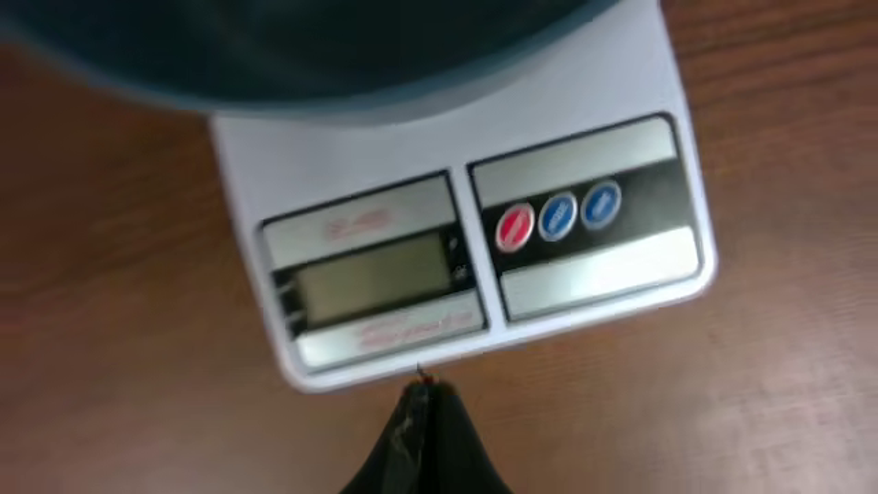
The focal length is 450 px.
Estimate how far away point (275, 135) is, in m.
0.150
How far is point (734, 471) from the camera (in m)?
0.161
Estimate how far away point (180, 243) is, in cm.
17.5
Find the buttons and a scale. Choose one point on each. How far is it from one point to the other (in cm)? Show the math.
Buttons: pixel (559, 217), depth ≈ 14.7 cm
Scale: pixel (576, 268), depth ≈ 14.9 cm
Gap across the image ≈ 1.8 cm
Depth gap = 14.9 - 14.7 = 0.2 cm
Straight-line distance = √(gap across the image² + depth gap²) = √(1.8² + 0.2²) = 1.8 cm
